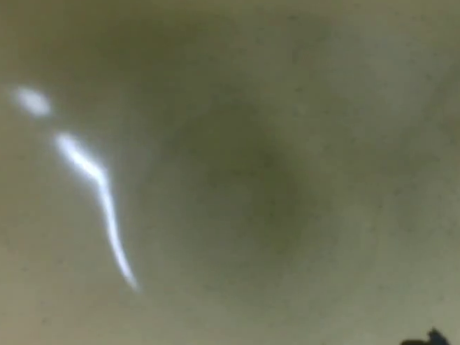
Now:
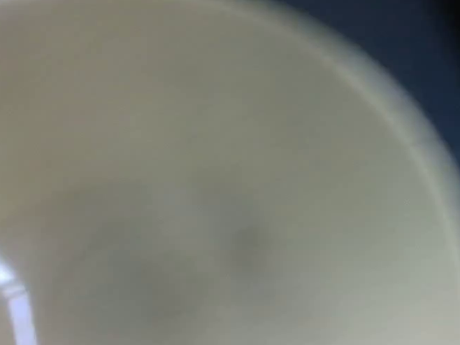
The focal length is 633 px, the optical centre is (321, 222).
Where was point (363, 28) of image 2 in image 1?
out of view
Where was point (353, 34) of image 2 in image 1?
out of view
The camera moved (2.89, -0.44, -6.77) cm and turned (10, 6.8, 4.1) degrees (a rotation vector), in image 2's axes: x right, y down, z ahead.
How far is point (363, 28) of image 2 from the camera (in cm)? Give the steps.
Same point in image 1: out of view, so can't triangulate
Estimated depth ≈ 25.9 cm
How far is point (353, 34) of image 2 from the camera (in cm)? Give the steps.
Same point in image 1: out of view, so can't triangulate
Estimated depth ≈ 25.9 cm
